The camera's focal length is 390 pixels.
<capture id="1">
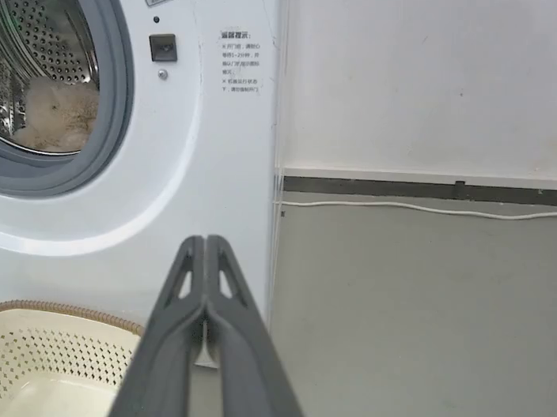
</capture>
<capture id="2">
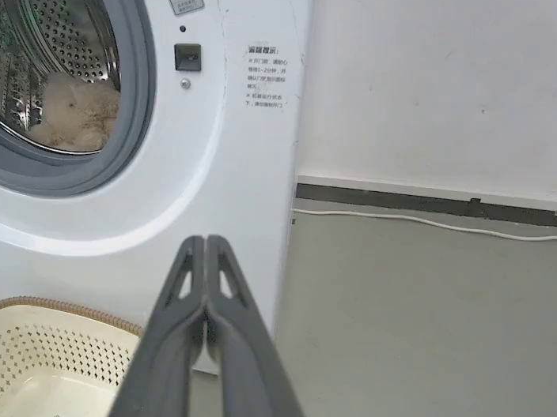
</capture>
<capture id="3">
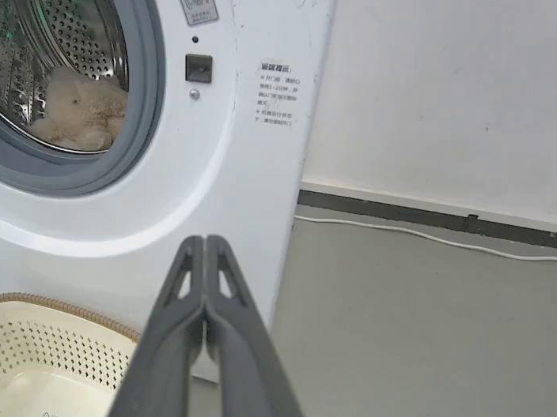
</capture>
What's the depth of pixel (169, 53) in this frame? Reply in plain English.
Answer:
From where the picture was taken, pixel (169, 53) is about 34.4cm away.
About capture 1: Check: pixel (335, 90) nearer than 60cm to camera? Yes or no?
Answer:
No.
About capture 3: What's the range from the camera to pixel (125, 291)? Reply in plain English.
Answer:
The distance from the camera to pixel (125, 291) is 48.3cm.
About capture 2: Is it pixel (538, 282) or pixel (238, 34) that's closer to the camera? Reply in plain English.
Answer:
Comparing pixel (538, 282) with pixel (238, 34), the nearer to the camera is pixel (238, 34).
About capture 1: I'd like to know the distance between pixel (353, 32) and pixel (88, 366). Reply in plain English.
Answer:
A straight line from pixel (353, 32) to pixel (88, 366) would be 76.4cm long.
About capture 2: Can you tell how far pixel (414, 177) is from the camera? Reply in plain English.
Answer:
The distance between the lens and pixel (414, 177) is 93.6cm.
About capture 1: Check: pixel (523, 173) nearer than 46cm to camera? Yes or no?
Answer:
No.
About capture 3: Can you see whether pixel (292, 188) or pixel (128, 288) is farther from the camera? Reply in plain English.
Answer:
Between pixel (292, 188) and pixel (128, 288), the more distant from the lens is pixel (128, 288).
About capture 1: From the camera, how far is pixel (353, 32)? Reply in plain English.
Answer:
In camera coordinates, pixel (353, 32) has a depth of 81.6cm.
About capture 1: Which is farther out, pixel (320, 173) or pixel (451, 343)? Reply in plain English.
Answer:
Between pixel (320, 173) and pixel (451, 343), the object deeper in the scene is pixel (320, 173).
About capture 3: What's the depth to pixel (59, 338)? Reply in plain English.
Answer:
Looking through the camera, pixel (59, 338) is about 52.2cm away.
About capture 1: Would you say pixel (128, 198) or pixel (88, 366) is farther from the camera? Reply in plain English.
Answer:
Of pixel (128, 198) and pixel (88, 366), the more distant from the viewpoint is pixel (88, 366).
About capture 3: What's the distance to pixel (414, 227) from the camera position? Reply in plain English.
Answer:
The depth of pixel (414, 227) is 96.1cm.
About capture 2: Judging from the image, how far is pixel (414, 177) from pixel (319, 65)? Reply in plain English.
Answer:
Pixel (414, 177) and pixel (319, 65) sit about 31.9cm from each other.
